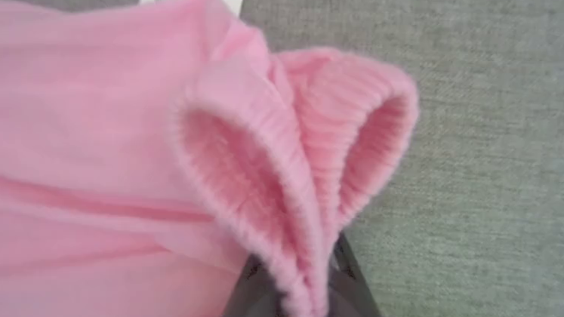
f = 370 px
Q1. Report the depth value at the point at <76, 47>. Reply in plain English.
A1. 0.093 m, roughly.

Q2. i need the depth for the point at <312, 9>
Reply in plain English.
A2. 0.097 m from the camera.

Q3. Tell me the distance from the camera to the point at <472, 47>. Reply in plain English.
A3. Around 0.094 m.

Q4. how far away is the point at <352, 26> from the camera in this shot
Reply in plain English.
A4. It's roughly 0.096 m from the lens.

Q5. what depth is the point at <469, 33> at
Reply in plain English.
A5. Estimated at 0.094 m.

